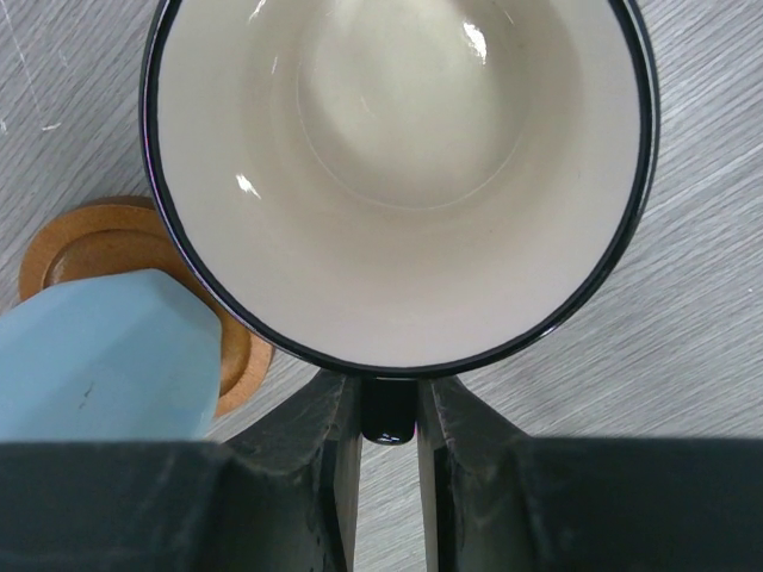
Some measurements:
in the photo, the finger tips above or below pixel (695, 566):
above
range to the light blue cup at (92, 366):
146 mm
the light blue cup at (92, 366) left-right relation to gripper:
left
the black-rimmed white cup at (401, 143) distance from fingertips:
63 mm
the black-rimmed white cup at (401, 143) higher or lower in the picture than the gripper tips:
higher
